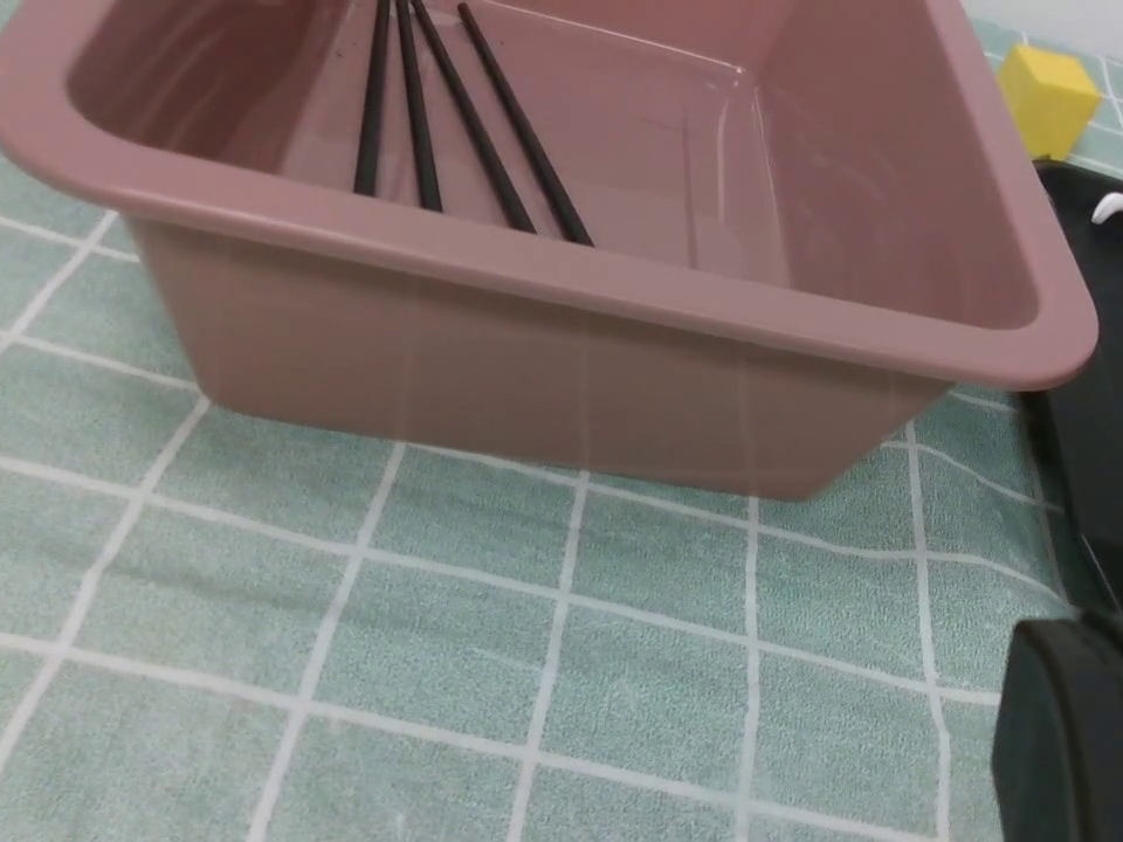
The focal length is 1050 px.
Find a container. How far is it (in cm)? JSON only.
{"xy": [617, 294], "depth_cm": 19.4}
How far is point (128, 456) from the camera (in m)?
0.241
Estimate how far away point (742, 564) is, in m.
0.273
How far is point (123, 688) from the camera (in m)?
0.205
